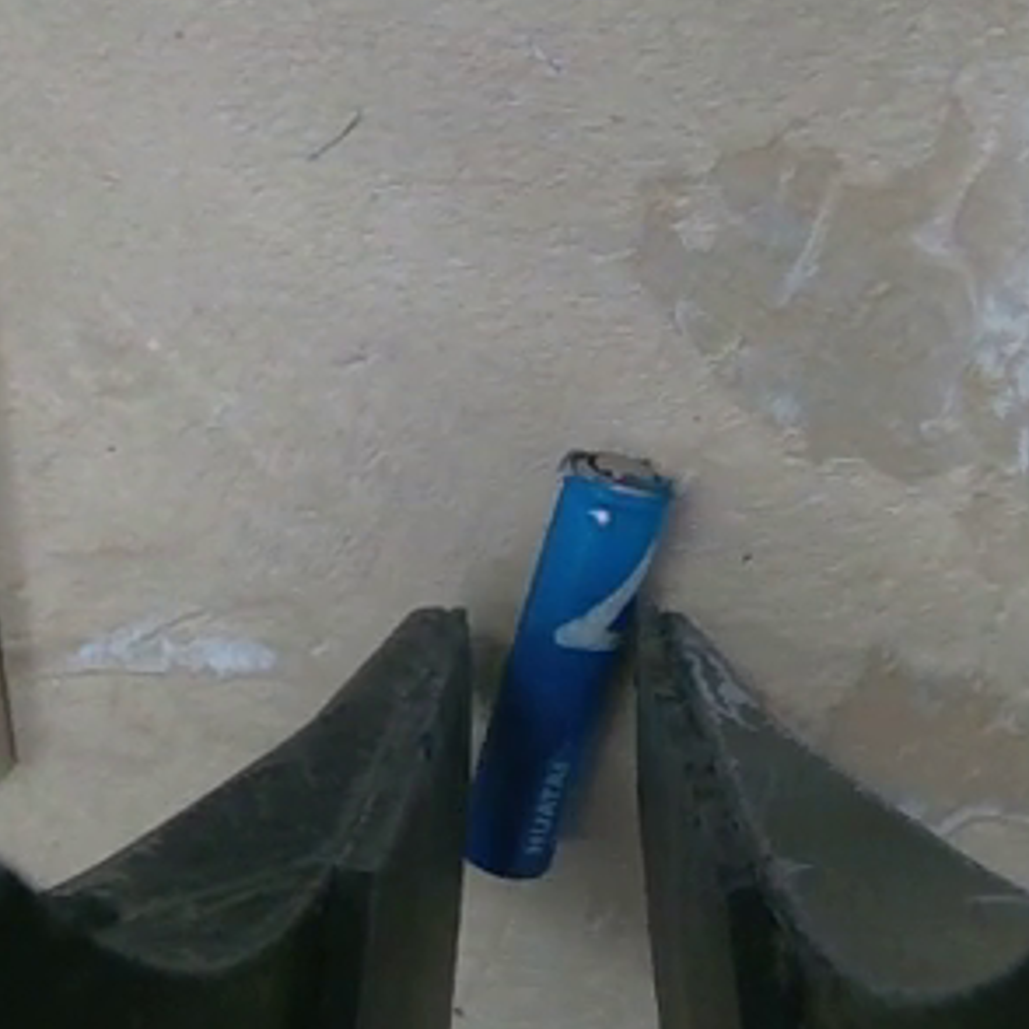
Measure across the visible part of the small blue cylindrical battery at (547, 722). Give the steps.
True span: about 4.4 cm
Edges: (503, 877), (624, 456)
Span in the image = sqrt((624 - 503)^2 + (877 - 456)^2) = 438 px
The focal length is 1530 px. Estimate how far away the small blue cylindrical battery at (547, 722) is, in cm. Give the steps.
Depth = focal length * true span / span in the image = 1530 * 4.4 / 438 = 15.4 cm
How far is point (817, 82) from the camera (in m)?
0.141
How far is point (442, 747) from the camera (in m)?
0.114
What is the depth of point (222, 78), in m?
0.150
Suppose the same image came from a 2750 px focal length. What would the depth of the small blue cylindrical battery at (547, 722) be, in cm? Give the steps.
Depth = focal length * true span / span in the image = 2750 * 4.4 / 438 = 27.6 cm
